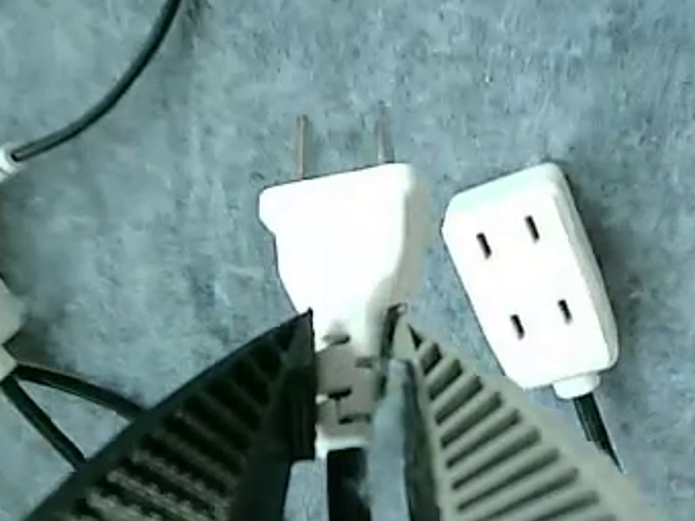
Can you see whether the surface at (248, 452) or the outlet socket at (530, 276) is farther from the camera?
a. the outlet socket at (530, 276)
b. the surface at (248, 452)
a

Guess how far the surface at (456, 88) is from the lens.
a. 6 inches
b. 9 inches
b

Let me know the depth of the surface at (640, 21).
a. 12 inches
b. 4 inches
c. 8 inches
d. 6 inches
c

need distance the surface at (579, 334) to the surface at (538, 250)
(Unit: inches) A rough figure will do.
1 inch.

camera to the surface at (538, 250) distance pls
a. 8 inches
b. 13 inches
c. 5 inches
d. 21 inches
a

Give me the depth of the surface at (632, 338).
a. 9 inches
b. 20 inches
a

